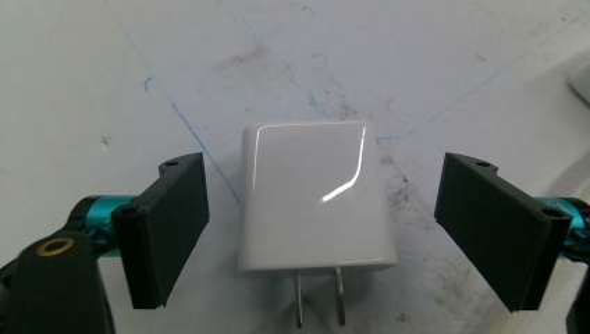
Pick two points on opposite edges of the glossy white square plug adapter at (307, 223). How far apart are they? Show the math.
Physical span ≈ 4.4 cm
Edge pixels: (242, 227), (388, 220)
Apparent span = sqrt((388 - 242)^2 + (227 - 220)^2) = 146 px
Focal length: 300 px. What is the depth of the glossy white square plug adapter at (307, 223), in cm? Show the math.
Distance from the camera = focal length * physical span / apparent span = 300 * 4.4 / 146 = 9.0 cm
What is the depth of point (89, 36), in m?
0.156
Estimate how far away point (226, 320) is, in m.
0.102
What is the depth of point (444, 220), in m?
0.108
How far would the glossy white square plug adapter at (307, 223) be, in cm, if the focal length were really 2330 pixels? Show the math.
Distance from the camera = focal length * physical span / apparent span = 2330 * 4.4 / 146 = 70.2 cm
